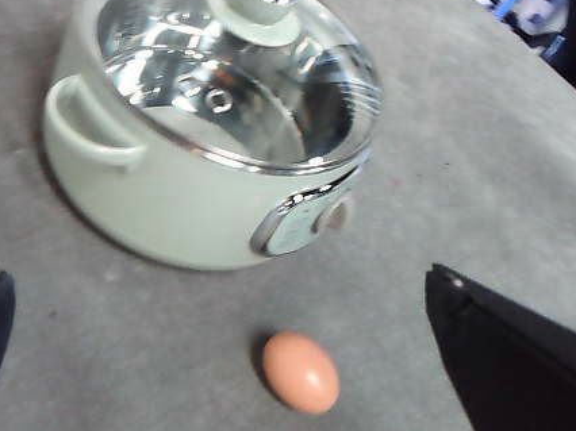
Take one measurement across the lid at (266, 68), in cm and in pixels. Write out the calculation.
Physical span: about 23.5 cm
Endpoints: (79, 20), (380, 98)
Span in pixels = sqrt((380 - 79)^2 + (98 - 20)^2) = 311 px
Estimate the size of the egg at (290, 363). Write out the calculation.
Physical span: about 5.9 cm
Endpoints: (268, 341), (332, 405)
Span in pixels = sqrt((332 - 268)^2 + (405 - 341)^2) = 91 px
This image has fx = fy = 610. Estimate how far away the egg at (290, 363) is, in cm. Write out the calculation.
Depth = focal length * physical span / span in pixels = 610 * 5.9 / 91 = 39.5 cm
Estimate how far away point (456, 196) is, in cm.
64.7
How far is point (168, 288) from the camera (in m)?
0.457
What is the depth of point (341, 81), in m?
0.505
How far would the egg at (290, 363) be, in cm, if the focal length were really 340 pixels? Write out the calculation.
Depth = focal length * physical span / span in pixels = 340 * 5.9 / 91 = 22.0 cm
